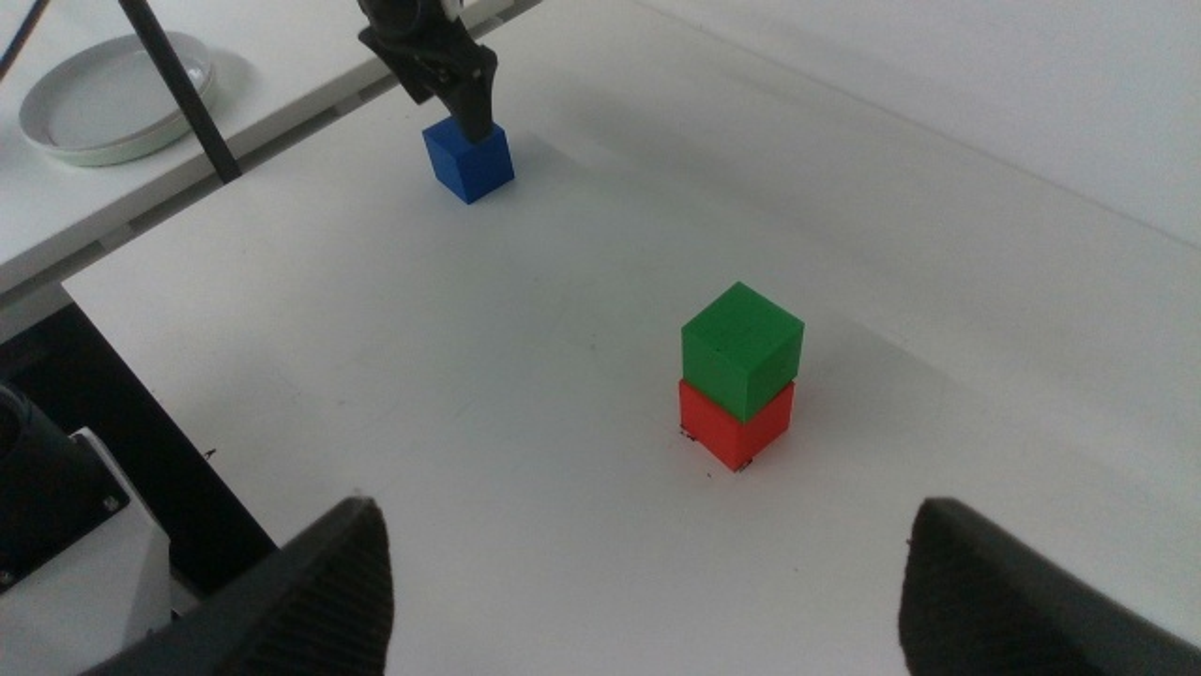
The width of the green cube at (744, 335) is 7cm.
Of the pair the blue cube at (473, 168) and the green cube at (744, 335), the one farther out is the blue cube.
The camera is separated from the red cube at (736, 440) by 50cm.
